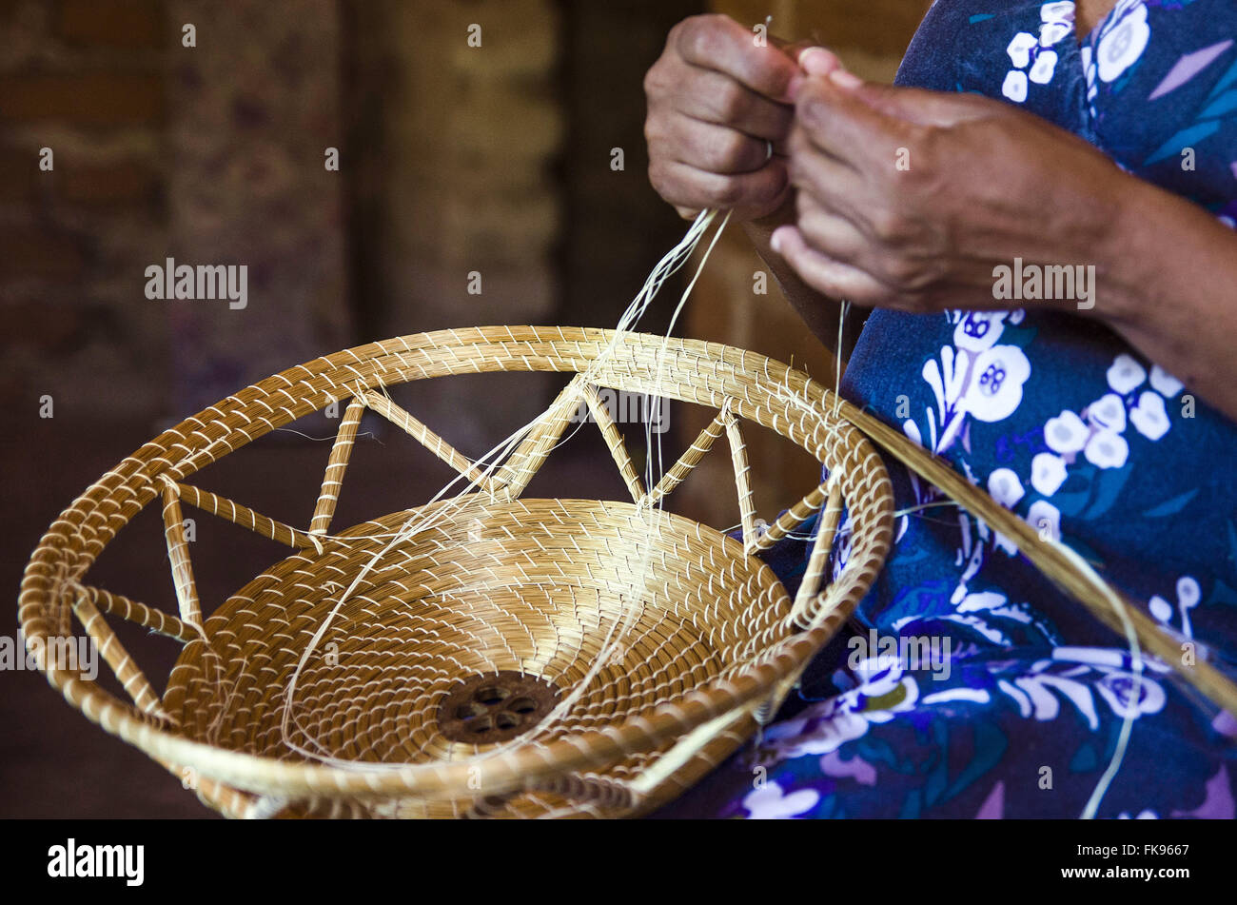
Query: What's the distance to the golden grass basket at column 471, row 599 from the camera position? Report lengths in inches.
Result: 24.1 in
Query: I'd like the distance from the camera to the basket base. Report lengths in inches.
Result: 23.4 in
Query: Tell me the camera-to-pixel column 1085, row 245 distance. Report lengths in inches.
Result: 18.4 in
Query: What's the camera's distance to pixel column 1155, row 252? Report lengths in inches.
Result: 18.3 in
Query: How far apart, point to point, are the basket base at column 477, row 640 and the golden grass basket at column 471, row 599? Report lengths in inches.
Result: 0.8 in
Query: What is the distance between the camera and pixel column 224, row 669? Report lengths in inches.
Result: 21.3 in
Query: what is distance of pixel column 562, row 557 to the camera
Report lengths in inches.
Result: 24.5 in
